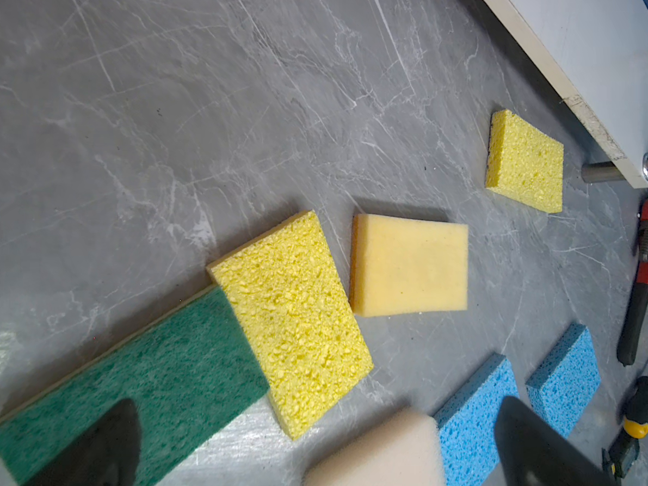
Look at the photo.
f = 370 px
how far away is the red wrench seen at (646,264) from the camera in this shot
Report lengths in metres.
Answer:
0.562 m.
is the dark green sponge seen at (147,387) closer than 0.1 m to the camera
Answer:
No.
From the camera's viewpoint, is the spot at (19,229) closer in than the spot at (130,432)?
Answer:
No.
Report the depth value at the spot at (610,202). Report lengths in metres.
Answer:
0.523 m.
Does the spot at (75,463) lie farther from the camera than the spot at (643,369)?
Answer:
No.
The spot at (253,473) and the spot at (63,287): which is further from the camera?
Answer:
The spot at (253,473).
